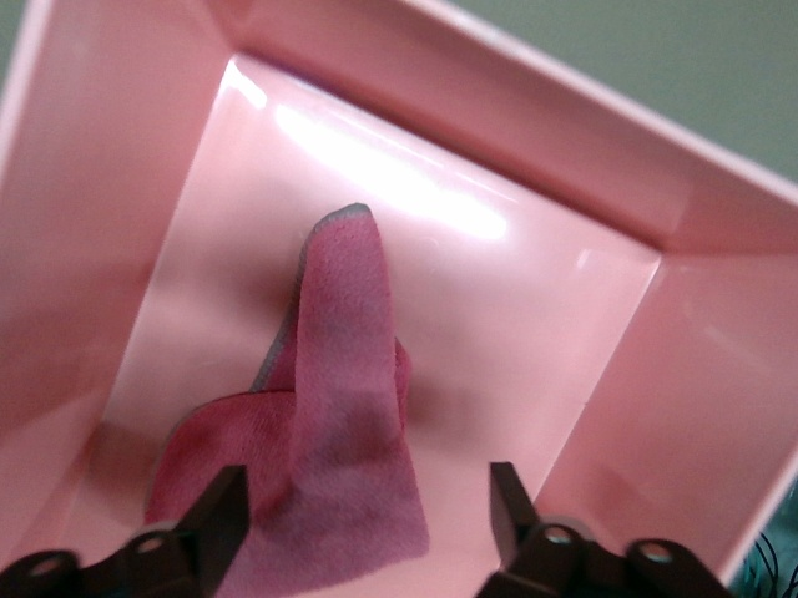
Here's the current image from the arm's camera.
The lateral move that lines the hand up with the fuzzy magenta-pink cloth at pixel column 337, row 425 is 13 millimetres left.
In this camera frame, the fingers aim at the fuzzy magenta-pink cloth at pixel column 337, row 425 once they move up.
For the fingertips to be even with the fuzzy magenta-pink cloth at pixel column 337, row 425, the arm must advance 15 millimetres.
